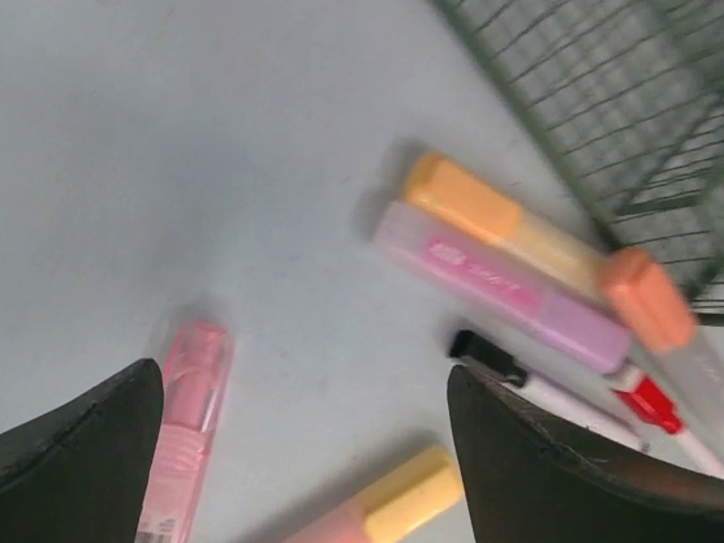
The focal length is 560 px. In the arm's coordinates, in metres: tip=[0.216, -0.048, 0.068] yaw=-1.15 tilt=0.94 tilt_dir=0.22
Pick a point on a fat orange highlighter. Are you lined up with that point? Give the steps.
Fat orange highlighter: pixel (452, 195)
Where the gripper would land if it went straight down: (259, 367)
Error right in the picture ≈ 0.072 m
Error up in the picture ≈ 0.064 m
Picture right, in the arm's axes = (cos(yaw), sin(yaw)) = (cos(-1.15), sin(-1.15)) = (0.408, -0.913)
Picture up, in the arm's axes = (-sin(yaw), cos(yaw)) = (0.913, 0.408)
Move = error right × picture right + error up × picture up = 0.072 × (0.408, -0.913) + 0.064 × (0.913, 0.408) = (0.088, -0.040) m
New position = tip + move = (0.216, -0.048) + (0.088, -0.040) = (0.304, -0.088) m
Distance to move = √(0.088² + (-0.040)²) = 0.097 m
Lined up (within 0.02 m)? 0.097 ≥ 0.02, so no
